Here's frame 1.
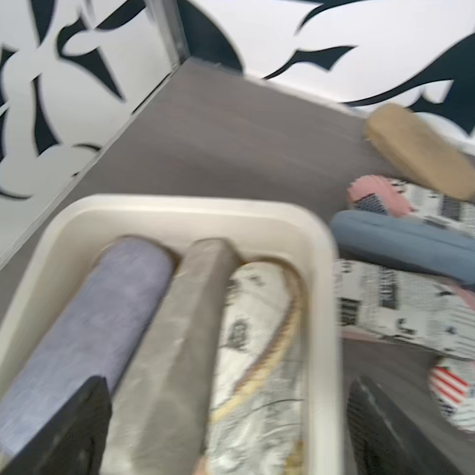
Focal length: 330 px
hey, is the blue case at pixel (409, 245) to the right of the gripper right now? Yes.
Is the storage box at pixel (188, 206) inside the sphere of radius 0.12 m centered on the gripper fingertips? No.
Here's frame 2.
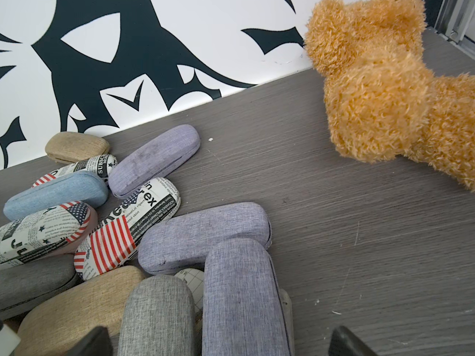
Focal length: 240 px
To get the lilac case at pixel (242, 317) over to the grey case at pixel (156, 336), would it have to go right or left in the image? Left.
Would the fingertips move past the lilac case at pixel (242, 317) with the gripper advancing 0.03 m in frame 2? No.
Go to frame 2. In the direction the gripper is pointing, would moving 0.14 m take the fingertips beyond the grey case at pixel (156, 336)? Yes.
